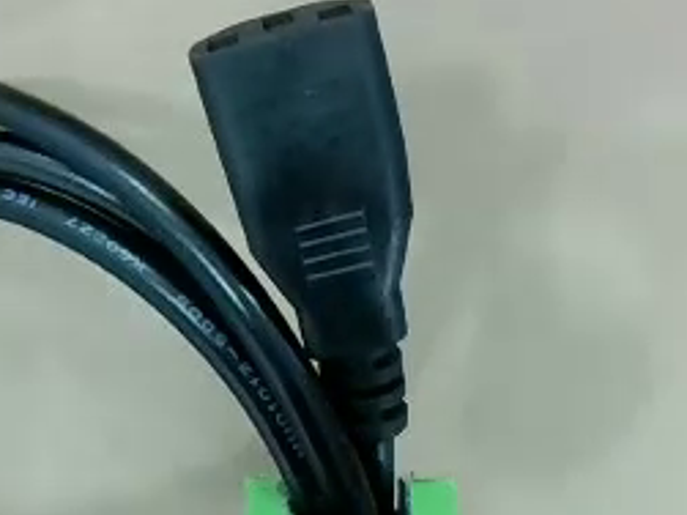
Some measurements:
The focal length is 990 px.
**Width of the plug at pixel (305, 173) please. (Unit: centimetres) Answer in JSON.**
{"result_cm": 2.0}

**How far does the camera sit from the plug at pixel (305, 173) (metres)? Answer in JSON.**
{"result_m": 0.118}

